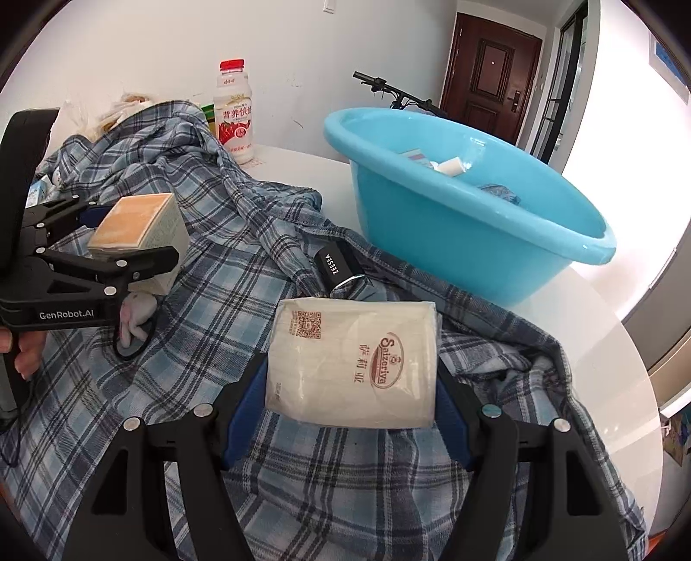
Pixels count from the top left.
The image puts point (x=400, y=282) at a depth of 189mm.
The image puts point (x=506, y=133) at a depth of 2722mm.
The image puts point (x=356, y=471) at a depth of 126mm.
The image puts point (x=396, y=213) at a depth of 173mm.
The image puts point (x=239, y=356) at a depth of 173mm.
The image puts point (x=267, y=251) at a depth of 231mm.
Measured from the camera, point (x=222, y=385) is 156mm away.
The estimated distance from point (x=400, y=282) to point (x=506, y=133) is 3998mm.
